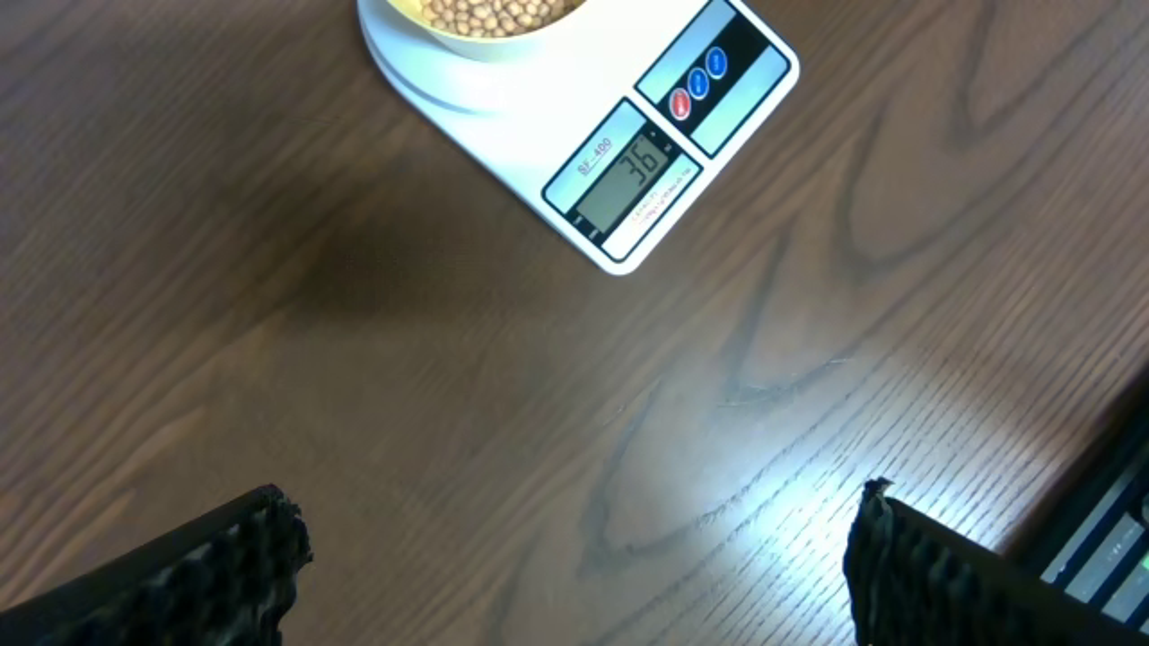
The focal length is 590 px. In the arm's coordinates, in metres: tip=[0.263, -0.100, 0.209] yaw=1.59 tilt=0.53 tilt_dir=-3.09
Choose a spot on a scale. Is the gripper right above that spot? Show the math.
Scale: at (607, 122)
Going straight down, the gripper lands at: (585, 417)
Offset right in the picture: about 0.011 m
Offset up in the picture: about 0.151 m
Picture right, in the arm's axes = (cos(yaw), sin(yaw)) = (cos(1.59), sin(1.59)) = (-0.019, 1.000)
Picture up, in the arm's axes = (-sin(yaw), cos(yaw)) = (-1.000, -0.019)
Move = offset right * picture right + offset up * picture up = 0.011 * (-0.019, 1.000) + 0.151 * (-1.000, -0.019) = (-0.151, 0.008) m
New position = tip + move = (0.263, -0.100) + (-0.151, 0.008) = (0.112, -0.092) m
Distance to move = sqrt((-0.151)^2 + 0.008^2) = 0.151 m
Lined up (within 0.02 m)? 0.151 >= 0.02, so no
